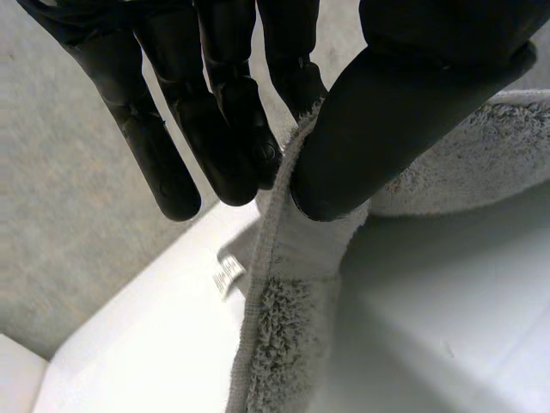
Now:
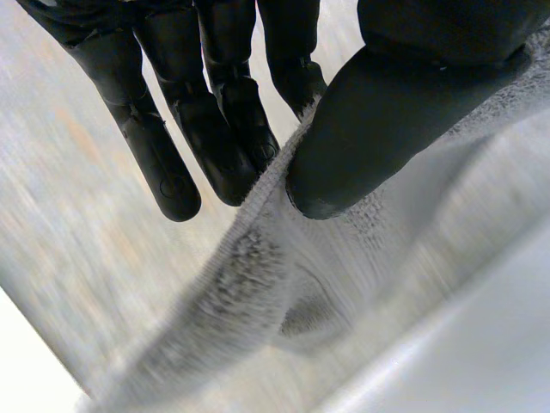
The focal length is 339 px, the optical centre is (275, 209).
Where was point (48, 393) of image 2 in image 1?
out of view
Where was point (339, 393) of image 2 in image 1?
[176, 238]
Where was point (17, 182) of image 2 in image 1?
out of view
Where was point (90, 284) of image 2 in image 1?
out of view
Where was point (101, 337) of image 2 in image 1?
out of view
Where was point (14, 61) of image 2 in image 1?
out of view
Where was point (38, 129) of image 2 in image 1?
out of view
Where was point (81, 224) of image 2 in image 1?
out of view
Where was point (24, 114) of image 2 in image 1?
out of view
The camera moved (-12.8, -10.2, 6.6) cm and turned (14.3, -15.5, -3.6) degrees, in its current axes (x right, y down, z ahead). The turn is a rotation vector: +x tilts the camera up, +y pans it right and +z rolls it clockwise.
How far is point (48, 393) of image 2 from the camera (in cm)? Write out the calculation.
Same point in image 1: out of view, so can't triangulate
Depth ≈ 50.2 cm
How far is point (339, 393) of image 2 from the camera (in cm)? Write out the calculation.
Same point in image 1: (176, 238)
Lens distortion: small
With the camera's turn undone = (176, 238) rotated by (-14.3, 15.5, 3.6) degrees = (264, 321)
Disparity in x = 264 − 339 = -75 px
Pixels from centre = 264 − 275 = -11 px
Depth = (focal length × move right − pixels from centre × move ahead) / disparity = (339 × (-12.8) − (-11) × 6.6) / (-75) = (-4339.2 − (-72.6)) / (-75) = -4266.6 / (-75) = 56.9 cm
